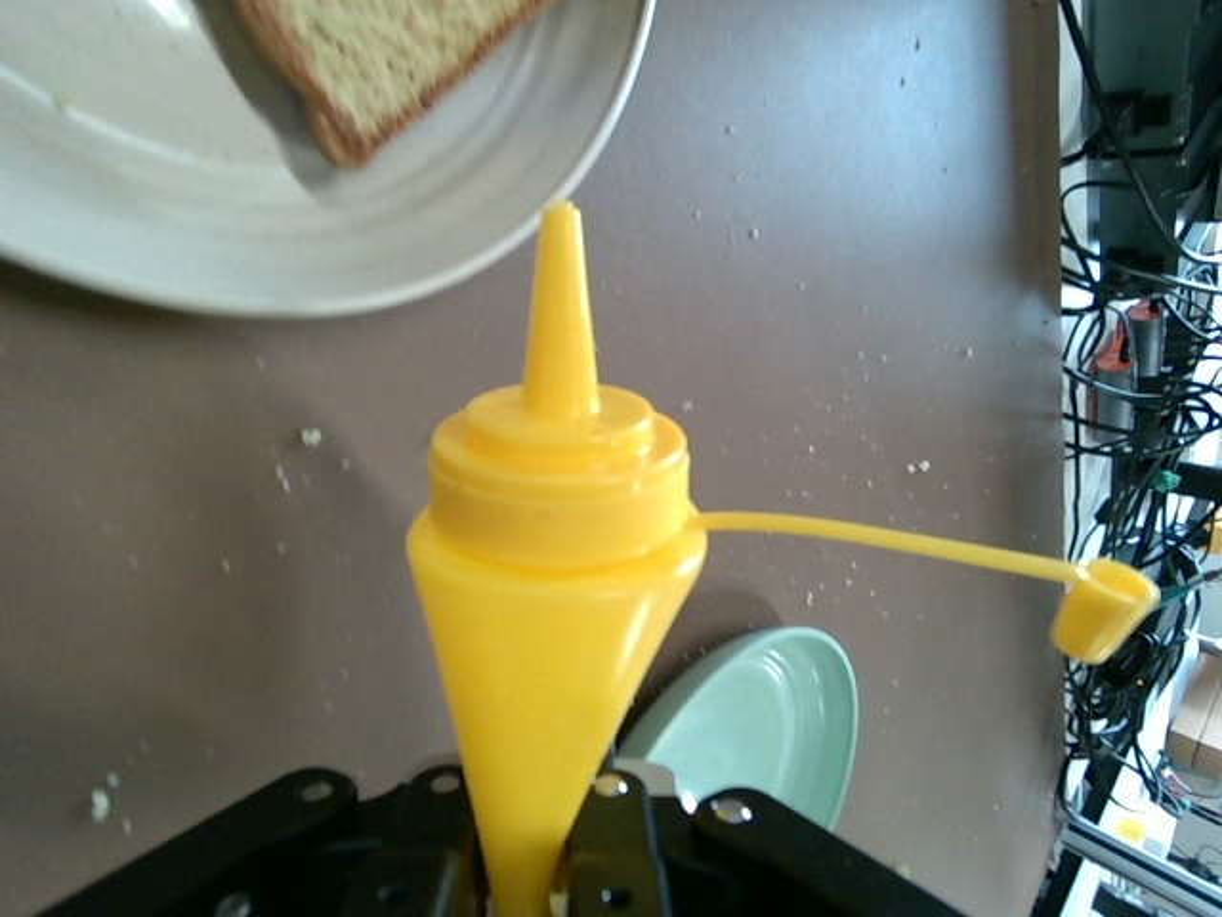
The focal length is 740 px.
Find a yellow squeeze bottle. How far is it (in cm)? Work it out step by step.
Location: (558, 545)
Opposite edges: (425, 511), (670, 621)
Apparent size = sqrt((670 - 425)^2 + (621 - 511)^2) = 269 px
True size ≈ 4.1 cm
Depth = focal length * true size / apparent size = 740 * 4.1 / 269 = 11.3 cm
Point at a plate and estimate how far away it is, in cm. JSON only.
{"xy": [167, 180], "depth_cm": 14.2}
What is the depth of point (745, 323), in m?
0.293
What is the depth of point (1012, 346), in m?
0.502
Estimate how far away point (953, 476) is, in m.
0.477
